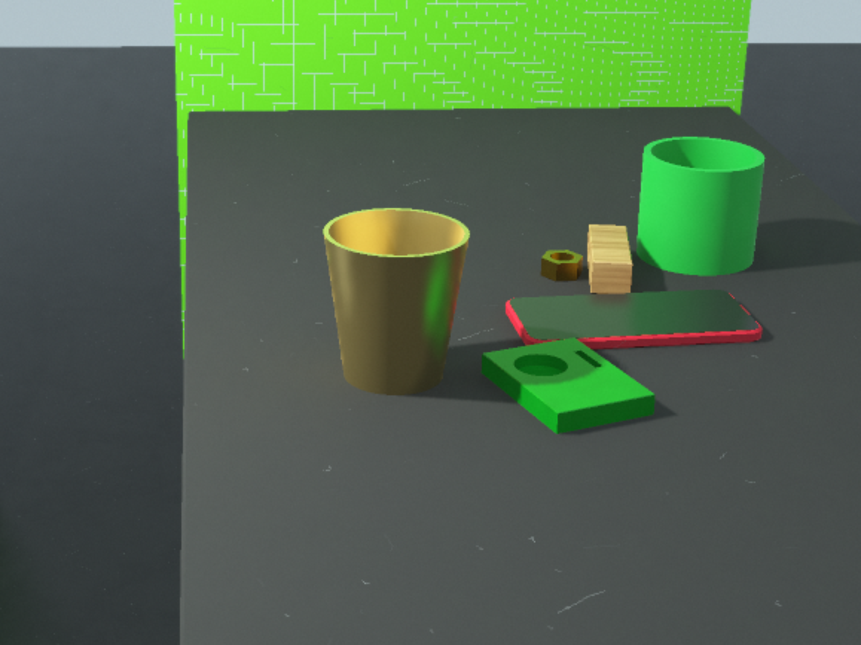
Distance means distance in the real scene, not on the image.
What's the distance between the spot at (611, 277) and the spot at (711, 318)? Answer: 83mm
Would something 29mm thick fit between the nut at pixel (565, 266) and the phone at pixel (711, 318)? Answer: yes
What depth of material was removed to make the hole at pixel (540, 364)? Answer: 8mm
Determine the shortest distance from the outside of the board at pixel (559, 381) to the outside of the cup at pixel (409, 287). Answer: 22mm
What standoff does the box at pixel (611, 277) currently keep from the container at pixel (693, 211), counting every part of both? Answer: 10mm
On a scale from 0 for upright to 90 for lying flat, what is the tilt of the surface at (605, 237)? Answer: 90°
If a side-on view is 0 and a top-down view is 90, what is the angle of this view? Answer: 23°
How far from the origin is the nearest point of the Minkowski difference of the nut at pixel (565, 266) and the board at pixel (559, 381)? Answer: 128mm
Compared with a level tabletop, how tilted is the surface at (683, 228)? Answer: 89°
